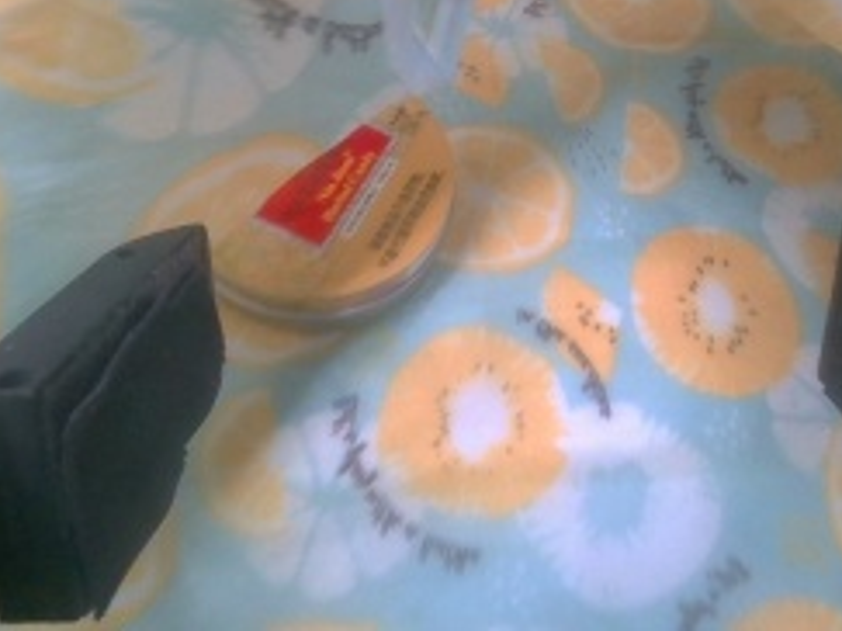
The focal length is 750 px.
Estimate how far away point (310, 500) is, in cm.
16.8
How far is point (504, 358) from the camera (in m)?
0.19
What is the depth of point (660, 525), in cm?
17.2
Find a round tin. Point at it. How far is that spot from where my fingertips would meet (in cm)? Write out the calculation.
Where the fingertips would meet: pixel (515, 258), depth: about 11.2 cm
Round tin: pixel (341, 223), depth: about 18.1 cm
Forward = object depth - fingertip depth = 18.1 - 11.2 = 6.9 cm
Right of the fingertips: about -3.5 cm
Down from the fingertips: about -0.4 cm
Straight-line distance = sqrt(forward^2 + right^2 + down^2) = sqrt(6.9^2 + (-3.5)^2 + (-0.4)^2) = 7.7 cm
